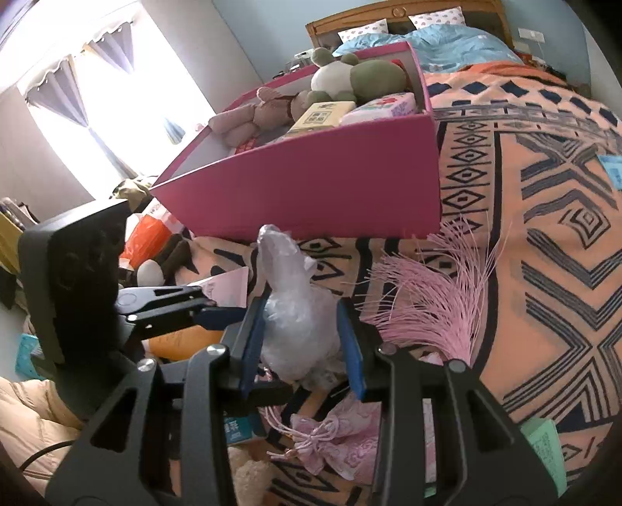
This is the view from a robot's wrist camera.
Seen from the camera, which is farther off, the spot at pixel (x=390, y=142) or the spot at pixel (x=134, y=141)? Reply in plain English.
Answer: Given the spot at pixel (x=390, y=142) and the spot at pixel (x=134, y=141), the farther one from the lens is the spot at pixel (x=134, y=141).
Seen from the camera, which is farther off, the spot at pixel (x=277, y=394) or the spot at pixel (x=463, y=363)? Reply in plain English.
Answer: Given the spot at pixel (x=277, y=394) and the spot at pixel (x=463, y=363), the farther one from the lens is the spot at pixel (x=277, y=394).
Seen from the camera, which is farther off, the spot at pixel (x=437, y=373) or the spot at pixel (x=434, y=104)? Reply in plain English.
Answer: Given the spot at pixel (x=437, y=373) and the spot at pixel (x=434, y=104), the farther one from the lens is the spot at pixel (x=434, y=104).
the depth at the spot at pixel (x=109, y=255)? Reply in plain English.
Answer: The range from the camera to the spot at pixel (x=109, y=255) is 11.1 cm.
